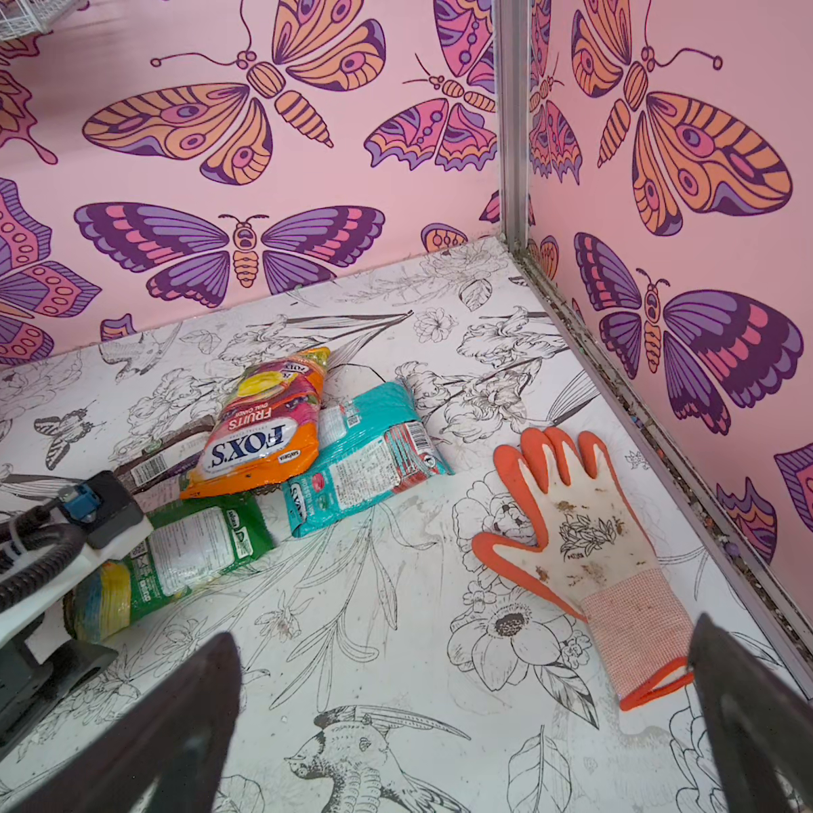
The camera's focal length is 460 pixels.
Query: Starting your eye at the teal packet seen at (379, 455) in the image and moving it to the orange glove, does your gaze move left or right?
Result: Right
Query: Knock the teal packet seen at (379, 455) into the orange glove: which way does the orange glove go on camera, left or right?
Result: Right
